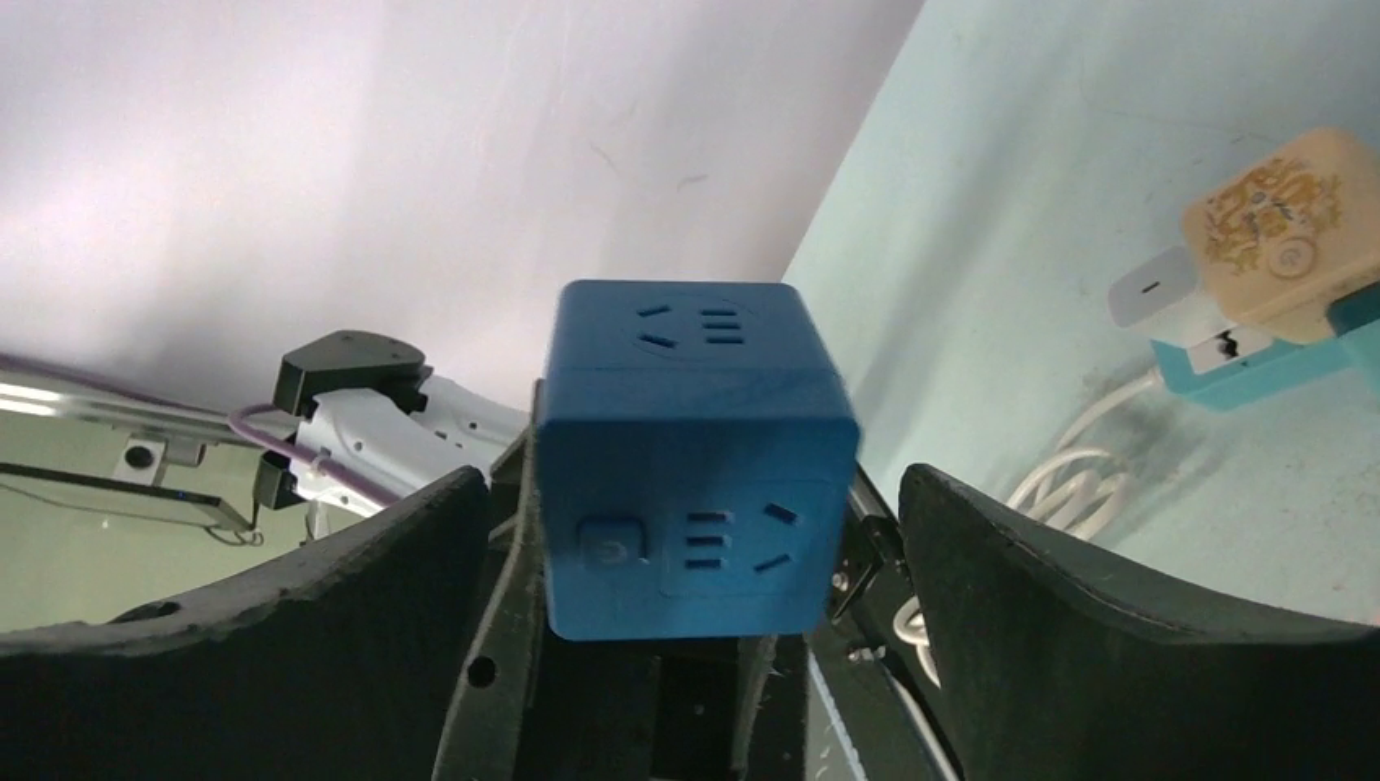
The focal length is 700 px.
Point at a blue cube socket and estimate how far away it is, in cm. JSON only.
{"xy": [697, 427], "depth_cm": 12.3}
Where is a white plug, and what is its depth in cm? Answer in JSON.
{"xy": [1162, 305], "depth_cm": 30.3}
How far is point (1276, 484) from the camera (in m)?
0.31
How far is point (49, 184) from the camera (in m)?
0.62
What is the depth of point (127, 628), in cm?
6.8
